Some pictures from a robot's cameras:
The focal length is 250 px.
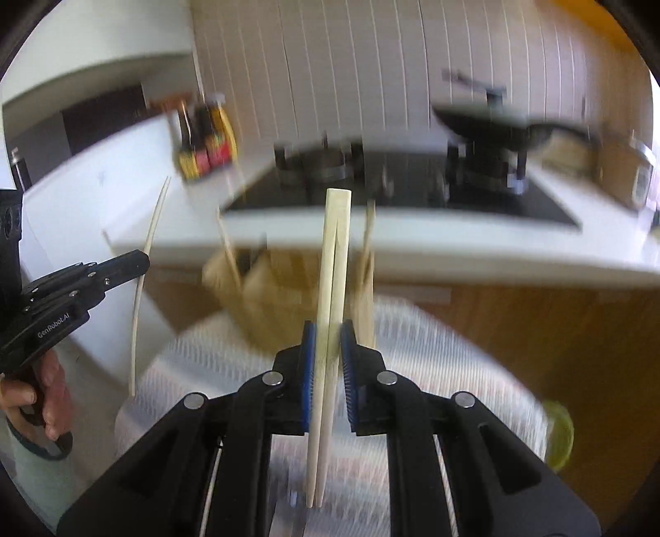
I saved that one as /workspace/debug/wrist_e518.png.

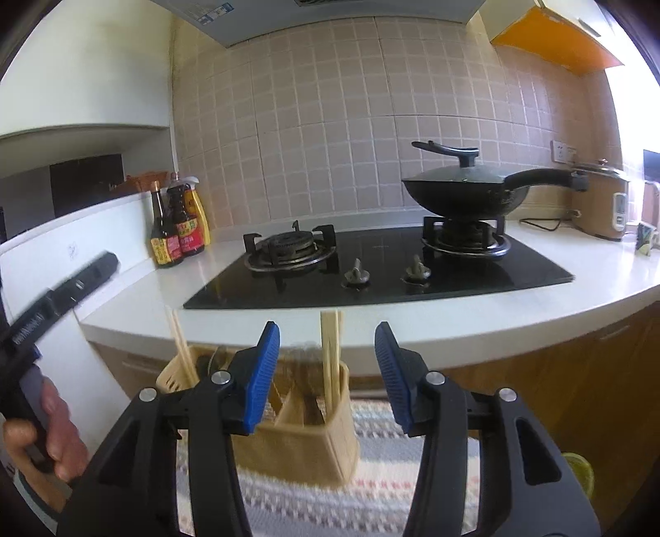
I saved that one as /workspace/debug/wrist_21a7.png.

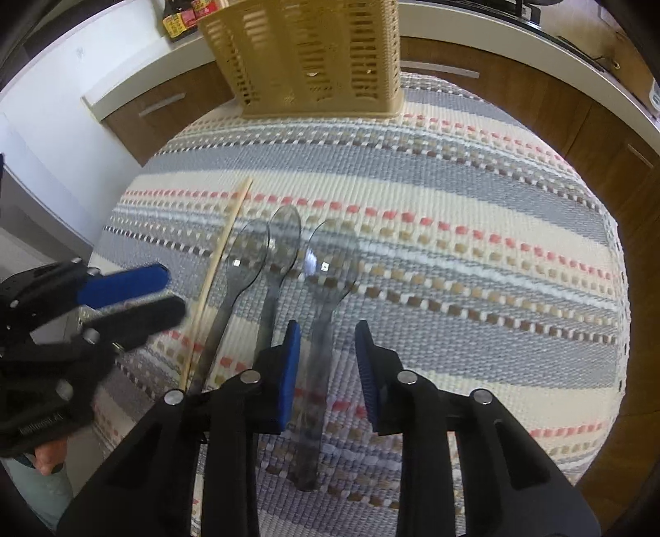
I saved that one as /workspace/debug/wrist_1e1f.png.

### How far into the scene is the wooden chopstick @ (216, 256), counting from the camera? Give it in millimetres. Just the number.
181

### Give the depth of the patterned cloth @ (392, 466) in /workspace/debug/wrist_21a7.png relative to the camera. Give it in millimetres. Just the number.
215

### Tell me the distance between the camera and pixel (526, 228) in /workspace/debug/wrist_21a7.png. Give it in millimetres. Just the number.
617

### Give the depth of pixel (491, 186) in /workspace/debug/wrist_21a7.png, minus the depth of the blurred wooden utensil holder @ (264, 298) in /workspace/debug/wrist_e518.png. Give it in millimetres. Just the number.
118

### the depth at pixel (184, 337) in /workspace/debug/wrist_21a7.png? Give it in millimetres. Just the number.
325

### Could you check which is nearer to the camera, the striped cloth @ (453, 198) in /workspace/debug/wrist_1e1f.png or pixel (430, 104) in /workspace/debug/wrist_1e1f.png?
striped cloth @ (453, 198) in /workspace/debug/wrist_1e1f.png

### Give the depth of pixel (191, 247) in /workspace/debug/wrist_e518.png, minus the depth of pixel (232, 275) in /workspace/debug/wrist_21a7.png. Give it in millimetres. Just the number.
-124

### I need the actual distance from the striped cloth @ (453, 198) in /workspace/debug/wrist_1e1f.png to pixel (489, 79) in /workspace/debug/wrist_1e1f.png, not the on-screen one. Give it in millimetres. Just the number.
269

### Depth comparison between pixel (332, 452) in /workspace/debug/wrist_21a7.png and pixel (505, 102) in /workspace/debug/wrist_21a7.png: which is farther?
pixel (505, 102) in /workspace/debug/wrist_21a7.png

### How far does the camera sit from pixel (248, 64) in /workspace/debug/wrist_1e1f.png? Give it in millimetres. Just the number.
180

